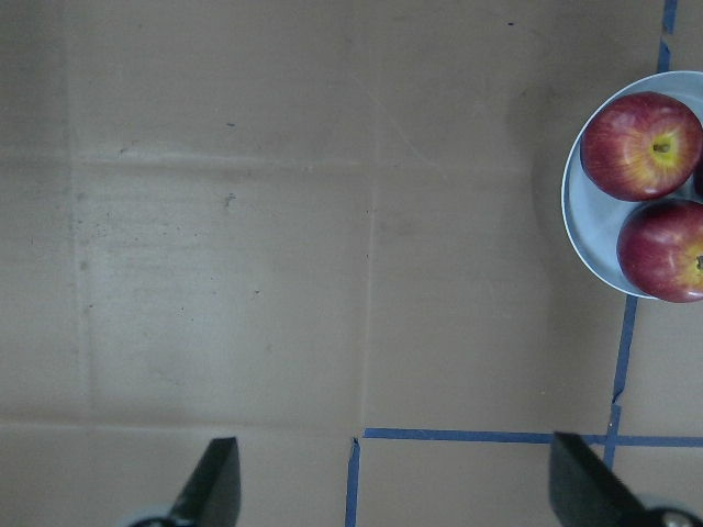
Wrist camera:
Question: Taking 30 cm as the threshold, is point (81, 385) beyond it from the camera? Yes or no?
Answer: Yes

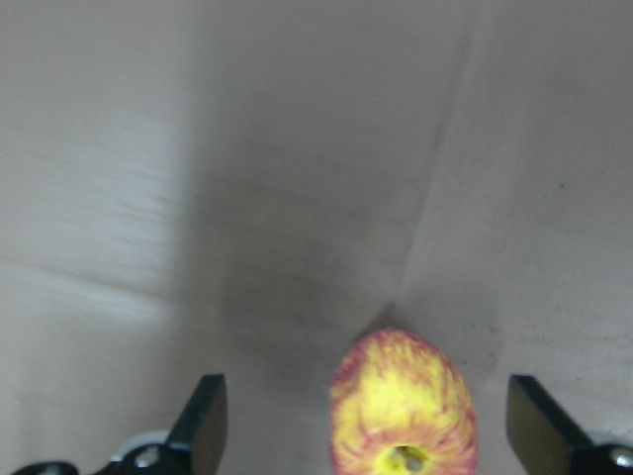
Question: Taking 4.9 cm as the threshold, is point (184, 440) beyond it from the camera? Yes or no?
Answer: Yes

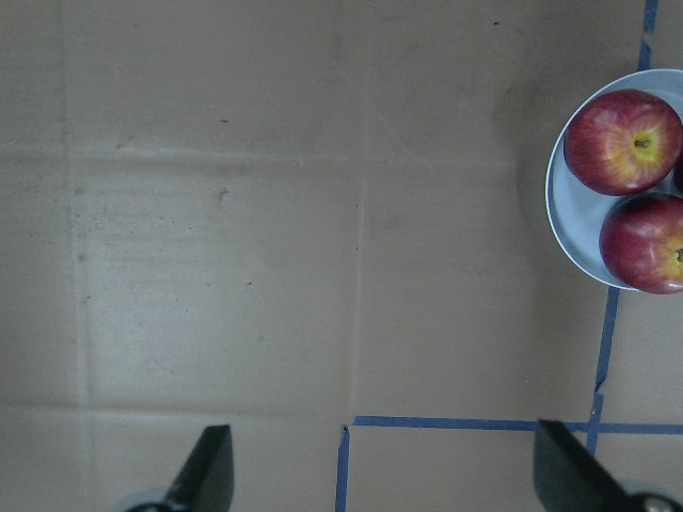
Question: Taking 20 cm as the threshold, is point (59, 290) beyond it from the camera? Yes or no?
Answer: Yes

